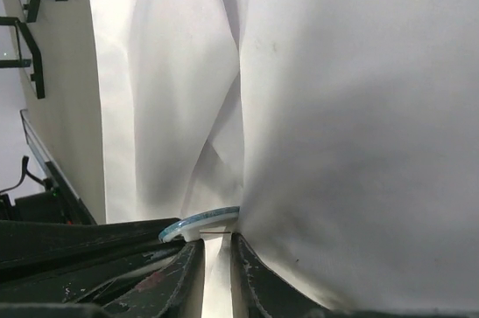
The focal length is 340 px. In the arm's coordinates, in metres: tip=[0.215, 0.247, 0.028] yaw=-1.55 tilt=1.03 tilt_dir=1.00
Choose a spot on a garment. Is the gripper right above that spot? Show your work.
Garment: at (336, 110)
Going straight down, the gripper lands at: (216, 242)
Gap right in the picture ≈ 0.045 m
Gap up in the picture ≈ 0.061 m
Picture right, in the arm's axes = (cos(yaw), sin(yaw)) = (cos(-1.55), sin(-1.55)) = (0.021, -1.000)
Picture up, in the arm's axes = (-sin(yaw), cos(yaw)) = (1.000, 0.021)
Move = gap right × picture right + gap up × picture up = 0.045 × (0.021, -1.000) + 0.061 × (1.000, 0.021) = (0.062, -0.044) m
Target = tip + move = (0.215, 0.247) + (0.062, -0.044) = (0.277, 0.203) m
Length of the move = √(0.062² + (-0.044)²) = 0.076 m
Lined up (within 0.02 m)? 0.076 ≥ 0.02, so no
